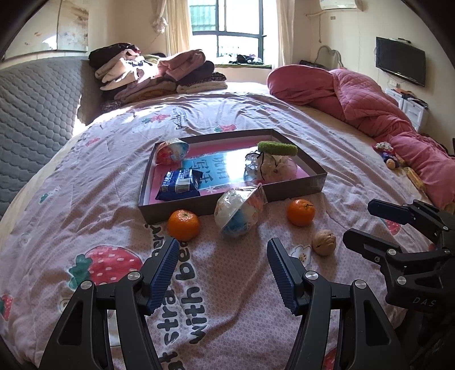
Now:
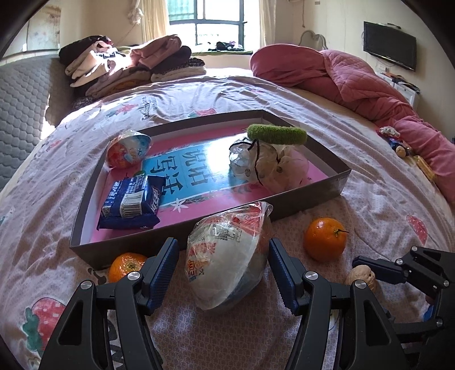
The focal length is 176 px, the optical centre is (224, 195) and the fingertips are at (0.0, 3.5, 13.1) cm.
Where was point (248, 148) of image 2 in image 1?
[257, 157]
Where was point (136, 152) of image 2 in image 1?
[179, 154]
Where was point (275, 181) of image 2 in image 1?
[272, 178]
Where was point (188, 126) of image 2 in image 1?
[215, 139]
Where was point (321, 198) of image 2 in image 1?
[304, 191]
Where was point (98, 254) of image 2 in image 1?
[157, 212]
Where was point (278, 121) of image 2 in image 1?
[282, 138]
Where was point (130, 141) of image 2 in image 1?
[175, 146]
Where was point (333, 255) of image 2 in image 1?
[306, 221]
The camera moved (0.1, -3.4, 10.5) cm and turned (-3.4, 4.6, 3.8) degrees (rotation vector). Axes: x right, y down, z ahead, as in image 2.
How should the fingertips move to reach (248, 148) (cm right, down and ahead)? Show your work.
In image 1: (257, 157)
Lens distortion: small
Corrected for the turn = (257, 157) rotated by (3.4, -4.6, -3.8) degrees = (240, 145)
Shift in x = 240 − 248 = -8 px, too small to triangulate
Estimated depth ≈ 18.6 cm
Right of the camera = (x − centre x) × depth / focal length = (248 − 224) × 18.6 / 176 = 2.5 cm
Down from the camera = (y − centre y) × depth / focal length = (148 − 195) × 18.6 / 176 = -5.0 cm
From the fingertips = (right, down, depth) − fingertips = (2.5, -5.0, 18.6) − (0.0, 3.5, 13.1) = (2.5, -8.5, 5.5) cm
Would the fingertips close on that exact spot? no
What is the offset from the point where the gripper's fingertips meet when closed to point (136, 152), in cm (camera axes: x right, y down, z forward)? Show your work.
In image 1: (179, 154)
Lens distortion: too large to triangulate
Estimated depth ≈ 22.0 cm
Right of the camera ≈ -12.5 cm
Down from the camera ≈ -6.1 cm
From the fingertips = (right, down, depth) − fingertips = (-12.5, -6.1, 22.0) − (0.0, 3.5, 13.1) = (-12.5, -9.6, 8.9) cm
Would the fingertips close on that exact spot? no
